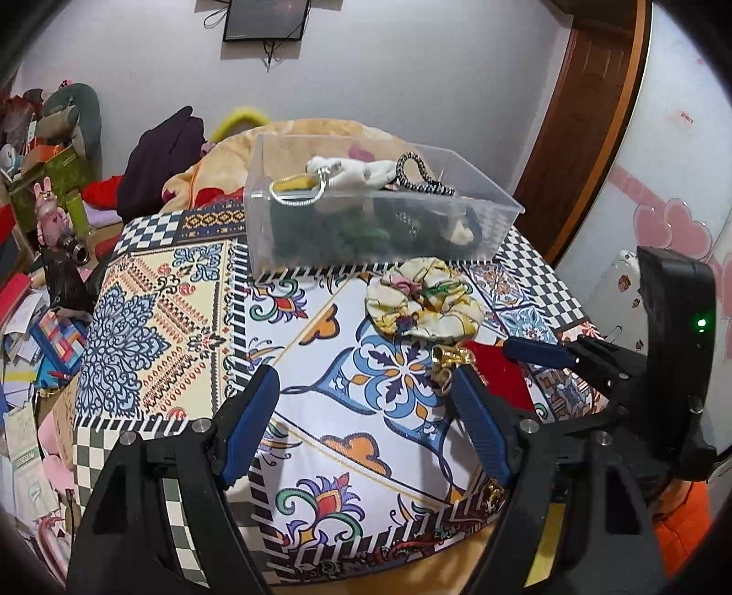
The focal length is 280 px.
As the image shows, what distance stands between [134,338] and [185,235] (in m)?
0.130

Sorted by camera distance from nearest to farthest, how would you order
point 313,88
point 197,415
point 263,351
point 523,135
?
1. point 197,415
2. point 263,351
3. point 313,88
4. point 523,135

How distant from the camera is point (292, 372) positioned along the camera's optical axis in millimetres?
172

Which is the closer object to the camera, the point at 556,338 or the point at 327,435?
the point at 327,435

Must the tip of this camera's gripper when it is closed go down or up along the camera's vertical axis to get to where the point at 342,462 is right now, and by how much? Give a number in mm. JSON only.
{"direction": "down", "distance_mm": 59}

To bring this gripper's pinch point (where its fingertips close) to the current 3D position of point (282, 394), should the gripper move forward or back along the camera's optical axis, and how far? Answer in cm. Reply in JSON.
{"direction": "forward", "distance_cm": 3.0}

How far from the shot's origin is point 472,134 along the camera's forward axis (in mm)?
1705

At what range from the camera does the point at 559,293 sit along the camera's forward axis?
29.1 centimetres

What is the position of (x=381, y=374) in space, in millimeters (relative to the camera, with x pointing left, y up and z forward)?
(-10, -52, 183)

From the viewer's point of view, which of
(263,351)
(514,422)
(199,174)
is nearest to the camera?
(514,422)

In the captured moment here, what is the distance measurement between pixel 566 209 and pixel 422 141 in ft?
3.899

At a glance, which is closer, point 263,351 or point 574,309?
point 263,351

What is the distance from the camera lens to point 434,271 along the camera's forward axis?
9.07 inches

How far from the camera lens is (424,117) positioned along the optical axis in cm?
152.8

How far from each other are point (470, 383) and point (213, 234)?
10.62 inches

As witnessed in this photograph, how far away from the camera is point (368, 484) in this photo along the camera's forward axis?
0.131m

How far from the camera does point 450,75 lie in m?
1.325

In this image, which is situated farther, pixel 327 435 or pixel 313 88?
pixel 313 88

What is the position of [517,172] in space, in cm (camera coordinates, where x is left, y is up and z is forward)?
(-133.1, 108.2, 205.2)

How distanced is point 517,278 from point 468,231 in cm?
9.5

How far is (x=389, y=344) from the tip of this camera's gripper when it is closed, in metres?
0.072

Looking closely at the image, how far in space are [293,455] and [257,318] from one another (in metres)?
0.102

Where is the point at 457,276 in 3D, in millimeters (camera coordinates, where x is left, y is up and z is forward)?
(-78, 16, 231)

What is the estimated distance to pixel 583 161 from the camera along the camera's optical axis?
1.404 m

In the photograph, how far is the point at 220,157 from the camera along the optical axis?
64.7cm

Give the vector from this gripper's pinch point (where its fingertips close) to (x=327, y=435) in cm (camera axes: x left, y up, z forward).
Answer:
(2.3, -4.6, 1.8)

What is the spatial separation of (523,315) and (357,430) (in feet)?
0.651
